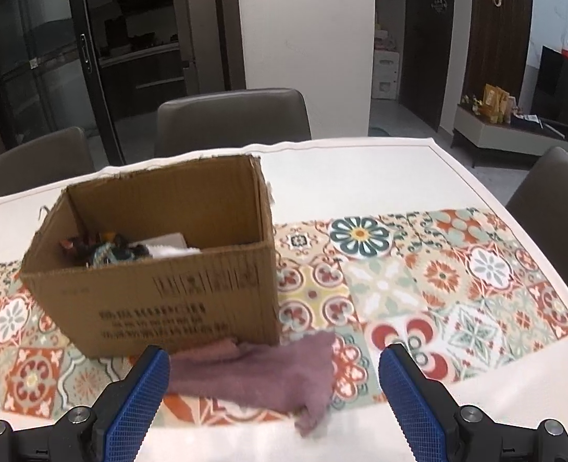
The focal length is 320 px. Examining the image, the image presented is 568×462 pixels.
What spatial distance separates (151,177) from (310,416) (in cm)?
29.5

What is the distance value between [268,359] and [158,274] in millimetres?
149

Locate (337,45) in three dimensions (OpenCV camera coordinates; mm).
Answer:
(249, -853, 1285)

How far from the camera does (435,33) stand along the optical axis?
94.62 inches

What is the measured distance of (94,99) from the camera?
135.6cm

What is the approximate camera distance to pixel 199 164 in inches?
13.26

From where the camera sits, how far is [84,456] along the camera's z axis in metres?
0.050

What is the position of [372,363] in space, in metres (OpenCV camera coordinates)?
(0.095, 0.138, 0.310)

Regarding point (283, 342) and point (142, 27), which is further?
point (142, 27)

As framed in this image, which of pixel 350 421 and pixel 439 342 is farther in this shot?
pixel 439 342

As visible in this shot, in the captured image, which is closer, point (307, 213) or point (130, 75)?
point (307, 213)

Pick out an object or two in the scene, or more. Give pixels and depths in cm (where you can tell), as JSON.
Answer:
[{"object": "mauve cloth", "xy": [264, 372], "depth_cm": 29.7}, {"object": "white cloth", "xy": [170, 246]}, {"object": "open cardboard box", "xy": [165, 299], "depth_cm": 25.0}]

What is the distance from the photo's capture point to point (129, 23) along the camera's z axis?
2.829m

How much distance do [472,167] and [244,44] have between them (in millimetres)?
1950

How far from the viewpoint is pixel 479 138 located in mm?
2018

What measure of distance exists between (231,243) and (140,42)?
366.2 cm

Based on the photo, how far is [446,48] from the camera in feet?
7.438

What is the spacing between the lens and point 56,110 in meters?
1.390
